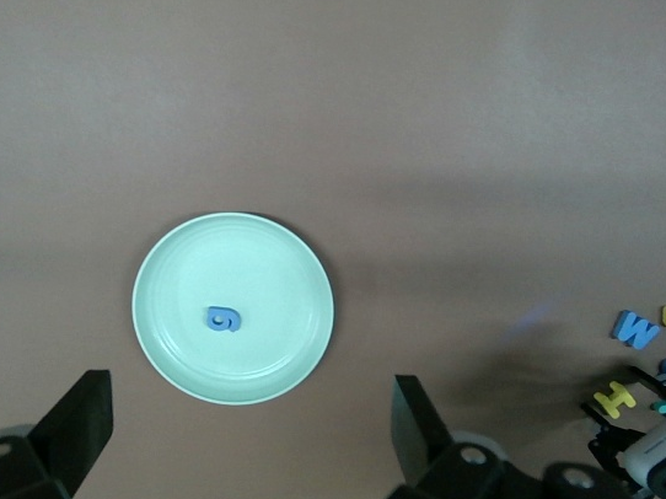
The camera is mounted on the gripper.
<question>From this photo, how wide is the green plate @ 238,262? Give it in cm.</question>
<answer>about 19.9 centimeters</answer>
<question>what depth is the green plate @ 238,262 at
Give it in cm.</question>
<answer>about 48.3 centimeters</answer>
